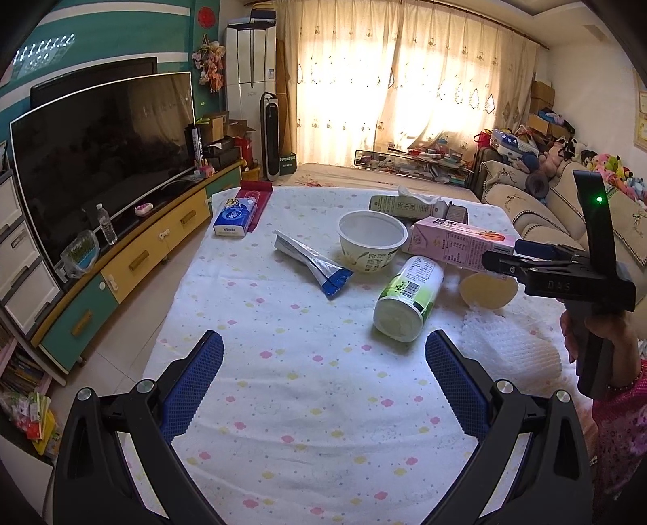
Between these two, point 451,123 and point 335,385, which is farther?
point 451,123

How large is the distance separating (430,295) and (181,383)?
0.211 meters

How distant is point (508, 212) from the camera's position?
1.363 meters

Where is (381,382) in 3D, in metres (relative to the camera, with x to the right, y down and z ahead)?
(0.054, 0.105, 0.204)

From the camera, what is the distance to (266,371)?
0.210 meters

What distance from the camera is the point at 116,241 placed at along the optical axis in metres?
0.976

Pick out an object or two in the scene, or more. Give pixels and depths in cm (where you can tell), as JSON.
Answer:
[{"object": "dotted white cloth", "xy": [307, 404], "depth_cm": 18.7}, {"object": "silver-blue wrapper", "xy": [315, 263], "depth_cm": 29.7}, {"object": "blue tissue pack", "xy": [236, 218], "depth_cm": 36.9}, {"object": "TV", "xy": [100, 162]}, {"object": "green-and-white bottle", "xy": [409, 299], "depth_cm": 20.9}, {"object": "white bowl", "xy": [372, 238], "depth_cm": 33.9}]

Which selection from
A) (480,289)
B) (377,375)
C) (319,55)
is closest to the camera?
(377,375)

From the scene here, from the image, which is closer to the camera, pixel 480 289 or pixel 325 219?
pixel 480 289

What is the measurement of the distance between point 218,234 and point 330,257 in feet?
0.614

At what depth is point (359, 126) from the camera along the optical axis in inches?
95.78

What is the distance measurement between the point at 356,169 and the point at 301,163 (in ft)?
2.410

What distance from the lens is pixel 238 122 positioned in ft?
6.297

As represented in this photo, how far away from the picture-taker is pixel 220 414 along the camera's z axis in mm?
173

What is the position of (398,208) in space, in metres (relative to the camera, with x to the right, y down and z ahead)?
(0.109, -0.082, 0.336)

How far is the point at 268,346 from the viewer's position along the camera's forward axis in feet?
0.759

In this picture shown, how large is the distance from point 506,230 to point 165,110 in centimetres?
201.4

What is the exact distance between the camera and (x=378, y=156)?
95.10 inches
